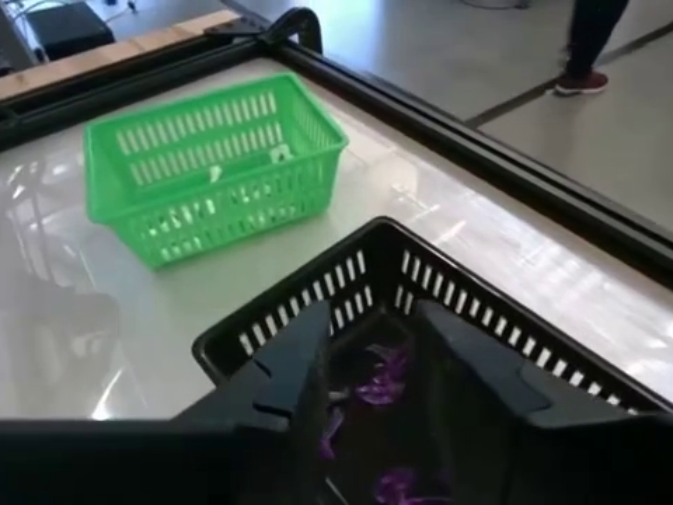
Question: Next: depth of point <617, 181> minus depth of point <630, 265>. [millimeters]
Answer: About 1290 mm

Question: What is the distance between the camera and point <32, 37>? [millimeters]
Answer: About 1692 mm

Question: Along the viewing direction, how far away is point <379, 104>? [millimeters]
Answer: About 392 mm

Question: How far is point <400, 358> to point <630, 265>? [millimeters]
Answer: About 152 mm

Question: Distance between point <617, 181> and point <658, 326> please
[millimeters]
Answer: About 1570 mm

